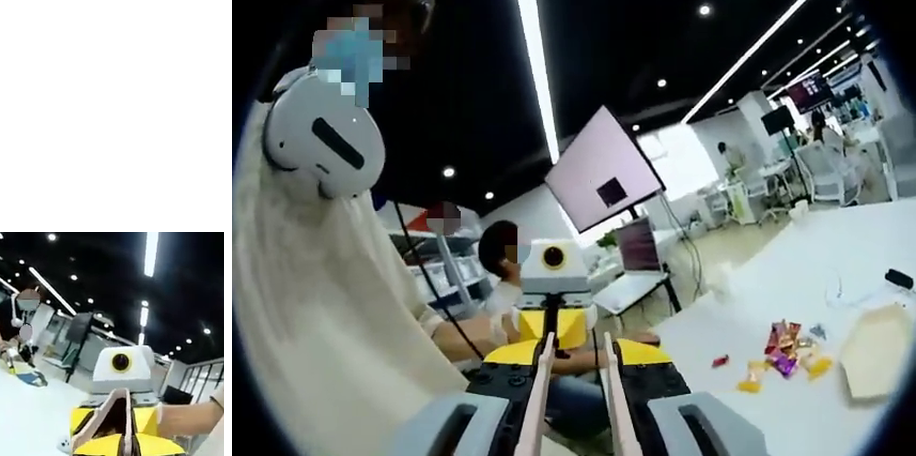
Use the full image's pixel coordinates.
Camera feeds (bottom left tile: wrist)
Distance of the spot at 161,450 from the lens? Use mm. 80 mm
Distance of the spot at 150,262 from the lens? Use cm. 248.2 cm
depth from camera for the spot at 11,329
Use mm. 1562 mm
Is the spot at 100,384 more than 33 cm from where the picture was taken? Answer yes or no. No
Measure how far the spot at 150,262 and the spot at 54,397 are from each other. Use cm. 212.0 cm
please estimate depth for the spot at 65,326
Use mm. 5670 mm
